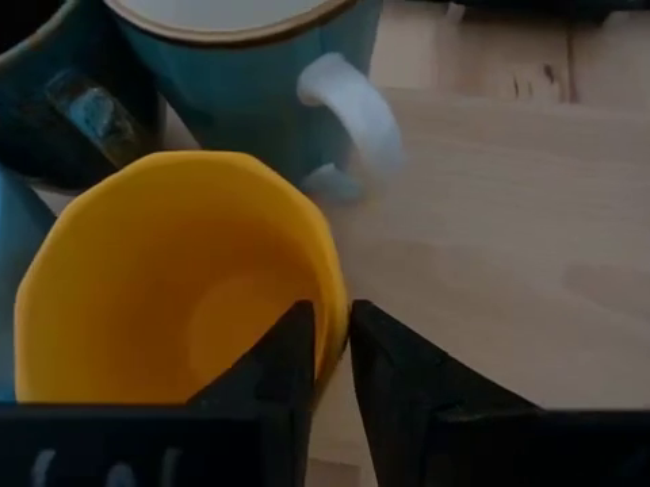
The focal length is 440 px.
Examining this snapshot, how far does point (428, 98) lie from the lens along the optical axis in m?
0.25

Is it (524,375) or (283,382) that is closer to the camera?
(283,382)

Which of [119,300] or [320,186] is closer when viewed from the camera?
[119,300]

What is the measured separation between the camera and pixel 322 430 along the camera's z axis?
189 mm

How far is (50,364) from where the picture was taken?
10.5 cm

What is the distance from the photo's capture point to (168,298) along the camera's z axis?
14.2cm

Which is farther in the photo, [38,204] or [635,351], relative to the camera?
[635,351]

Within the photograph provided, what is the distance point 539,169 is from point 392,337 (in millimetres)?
184

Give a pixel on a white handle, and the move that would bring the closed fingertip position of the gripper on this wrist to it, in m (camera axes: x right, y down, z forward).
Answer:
(362,112), offset (0.007, -0.059, 0.022)

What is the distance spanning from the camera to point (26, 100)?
131 mm

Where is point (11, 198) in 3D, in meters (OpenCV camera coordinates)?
(-0.098, -0.014, 0.130)

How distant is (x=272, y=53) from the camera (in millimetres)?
124

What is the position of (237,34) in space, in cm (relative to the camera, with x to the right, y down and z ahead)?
(-2.4, -5.7, 11.8)

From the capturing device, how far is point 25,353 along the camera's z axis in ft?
0.33

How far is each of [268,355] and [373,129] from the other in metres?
0.08

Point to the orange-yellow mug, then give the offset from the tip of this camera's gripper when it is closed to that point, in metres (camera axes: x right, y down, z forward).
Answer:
(155,277), offset (-0.058, -0.009, 0.027)

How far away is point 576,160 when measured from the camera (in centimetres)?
23.1

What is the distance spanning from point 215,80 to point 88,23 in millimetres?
43

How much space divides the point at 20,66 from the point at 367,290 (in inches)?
6.23
